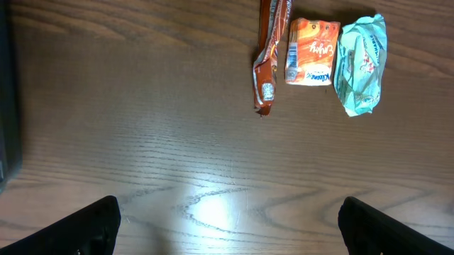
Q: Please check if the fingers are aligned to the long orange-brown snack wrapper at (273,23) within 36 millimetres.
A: No
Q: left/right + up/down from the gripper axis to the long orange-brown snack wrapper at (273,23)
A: Right 48 millimetres, up 64 millimetres
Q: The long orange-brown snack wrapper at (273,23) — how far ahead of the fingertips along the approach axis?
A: About 201 millimetres
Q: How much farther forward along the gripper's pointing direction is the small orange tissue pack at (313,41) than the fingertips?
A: About 204 millimetres
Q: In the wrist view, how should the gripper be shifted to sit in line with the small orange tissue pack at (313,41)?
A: Right 95 millimetres, up 46 millimetres
